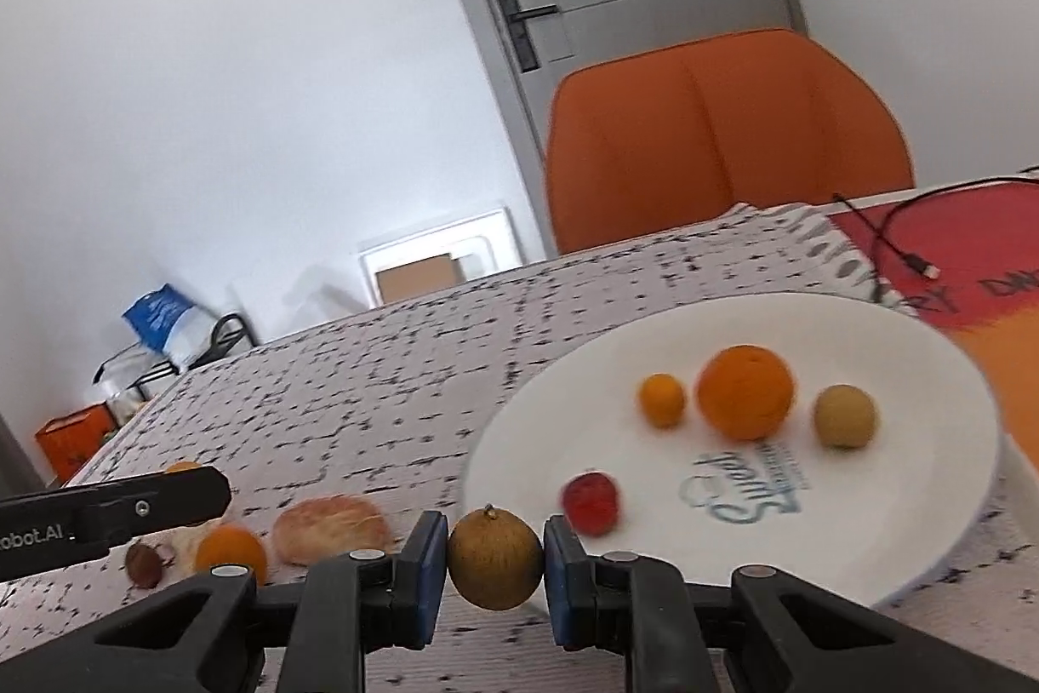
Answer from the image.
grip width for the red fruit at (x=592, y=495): 2.1 cm.
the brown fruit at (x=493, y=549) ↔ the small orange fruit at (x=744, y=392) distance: 15.9 cm.
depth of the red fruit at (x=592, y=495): 23.5 cm.
